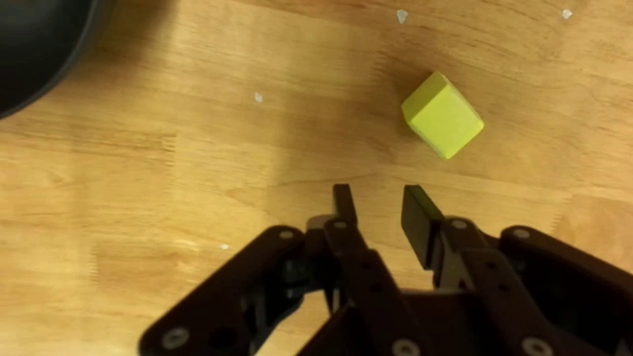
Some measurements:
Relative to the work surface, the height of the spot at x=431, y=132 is 30 millimetres.
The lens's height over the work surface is 217 millimetres.
